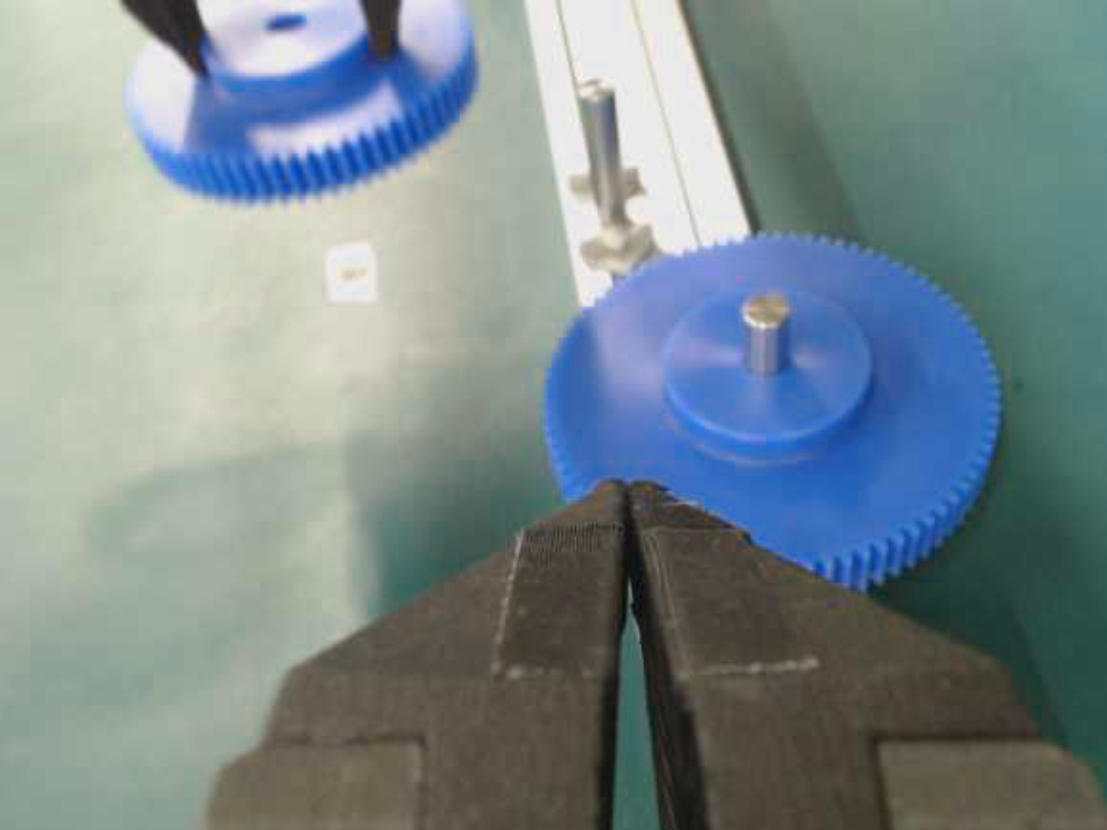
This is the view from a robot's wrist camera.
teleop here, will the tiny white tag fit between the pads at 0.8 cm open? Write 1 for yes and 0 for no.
0

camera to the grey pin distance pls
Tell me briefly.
Roughly 30.5 cm from the viewpoint.

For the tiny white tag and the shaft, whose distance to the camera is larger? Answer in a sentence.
I'd go with the tiny white tag.

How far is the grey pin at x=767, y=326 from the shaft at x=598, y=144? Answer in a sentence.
I get 11.1 cm.

